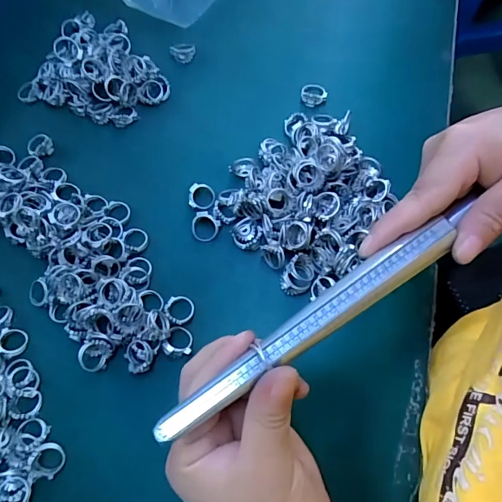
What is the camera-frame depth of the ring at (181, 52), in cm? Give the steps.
Opposite edges: (169, 52), (195, 52)
Actual size across the view ≈ 2.6 cm
Size in pixels = 195 − 169 = 26 px
Focal length ≈ 410 px
Distance from the camera = focal length × actual size / size in pixels = 410 × 2.6 / 26 = 41.0 cm
